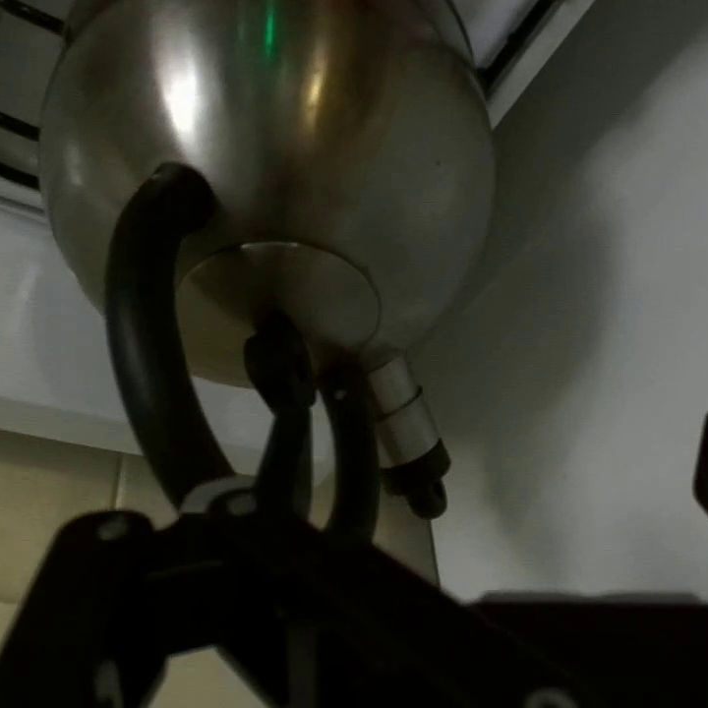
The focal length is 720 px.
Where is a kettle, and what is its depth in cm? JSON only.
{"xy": [274, 114], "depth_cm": 23.1}
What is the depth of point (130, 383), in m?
0.178
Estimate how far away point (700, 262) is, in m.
0.367
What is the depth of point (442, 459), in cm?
34.2
